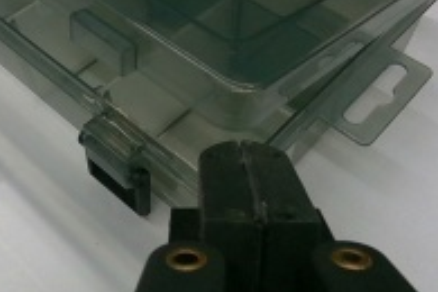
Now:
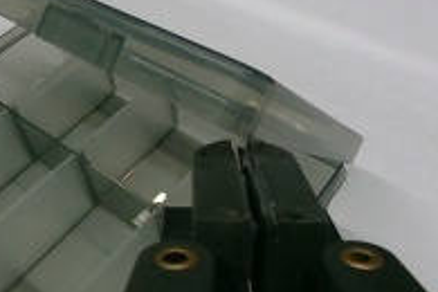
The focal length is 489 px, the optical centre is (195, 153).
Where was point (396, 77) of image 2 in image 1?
out of view
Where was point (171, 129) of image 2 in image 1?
out of view
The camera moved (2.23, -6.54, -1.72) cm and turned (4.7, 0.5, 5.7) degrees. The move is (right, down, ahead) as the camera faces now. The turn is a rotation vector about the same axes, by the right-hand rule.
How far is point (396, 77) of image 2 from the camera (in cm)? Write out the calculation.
Same point in image 1: out of view, so can't triangulate
Depth by eye ≈ 28.9 cm
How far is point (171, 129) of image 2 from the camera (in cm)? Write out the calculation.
Same point in image 1: out of view, so can't triangulate
Depth by eye ≈ 27.2 cm
